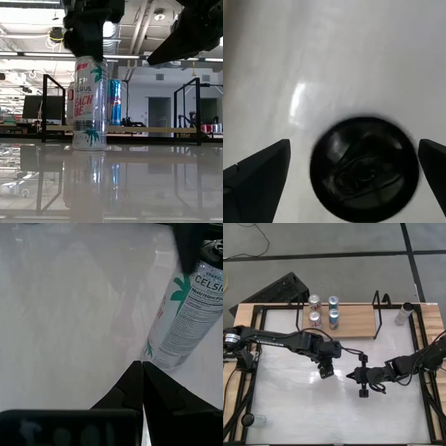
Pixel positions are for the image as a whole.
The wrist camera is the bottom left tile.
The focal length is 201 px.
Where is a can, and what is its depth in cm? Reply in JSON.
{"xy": [194, 303], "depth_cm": 16.5}
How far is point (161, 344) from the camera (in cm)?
21.6
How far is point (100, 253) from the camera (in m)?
0.391
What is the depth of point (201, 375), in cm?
26.8
